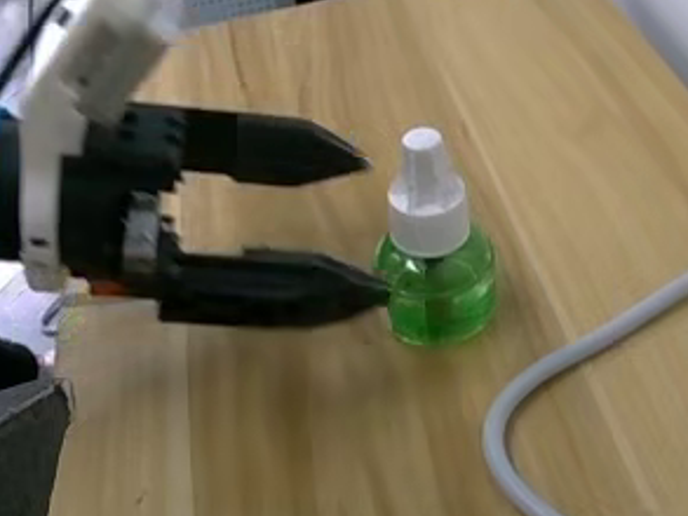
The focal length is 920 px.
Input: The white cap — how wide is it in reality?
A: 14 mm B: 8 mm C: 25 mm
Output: C
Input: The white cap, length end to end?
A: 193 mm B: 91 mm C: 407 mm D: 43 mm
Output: D
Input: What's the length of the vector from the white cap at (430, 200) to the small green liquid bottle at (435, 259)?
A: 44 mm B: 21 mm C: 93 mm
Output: B
